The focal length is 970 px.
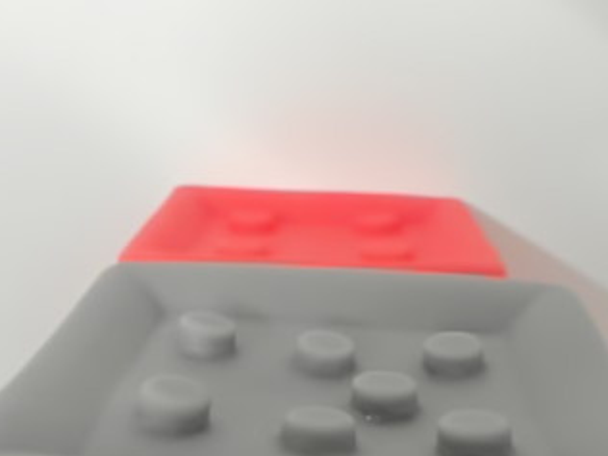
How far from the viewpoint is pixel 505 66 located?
174 mm

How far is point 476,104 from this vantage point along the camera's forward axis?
0.575ft

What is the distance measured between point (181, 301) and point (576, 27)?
102 mm

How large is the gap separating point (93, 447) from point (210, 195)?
10.2cm

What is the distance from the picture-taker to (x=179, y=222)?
154 millimetres

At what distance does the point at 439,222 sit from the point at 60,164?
0.229 ft

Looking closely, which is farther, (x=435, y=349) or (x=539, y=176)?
(x=539, y=176)

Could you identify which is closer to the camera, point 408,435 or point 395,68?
point 408,435

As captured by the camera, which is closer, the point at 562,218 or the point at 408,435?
the point at 408,435

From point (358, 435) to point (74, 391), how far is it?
24 mm

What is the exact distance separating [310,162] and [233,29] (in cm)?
2.7

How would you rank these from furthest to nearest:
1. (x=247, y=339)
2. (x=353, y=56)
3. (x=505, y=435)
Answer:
1. (x=353, y=56)
2. (x=247, y=339)
3. (x=505, y=435)

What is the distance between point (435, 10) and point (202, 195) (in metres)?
0.052

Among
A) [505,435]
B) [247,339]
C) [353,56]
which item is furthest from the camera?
[353,56]

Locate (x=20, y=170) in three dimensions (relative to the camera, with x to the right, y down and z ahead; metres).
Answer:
(-0.051, -0.010, 0.181)

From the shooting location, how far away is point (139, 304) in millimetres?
99

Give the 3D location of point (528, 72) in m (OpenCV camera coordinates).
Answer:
(0.040, -0.028, 0.174)

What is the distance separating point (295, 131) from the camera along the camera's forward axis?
0.582 feet

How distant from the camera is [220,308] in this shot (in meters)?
0.101

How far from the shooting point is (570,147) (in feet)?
0.579

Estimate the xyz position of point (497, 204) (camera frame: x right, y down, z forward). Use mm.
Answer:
(36, -4, 179)

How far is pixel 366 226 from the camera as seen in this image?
159mm

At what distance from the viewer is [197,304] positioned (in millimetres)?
101
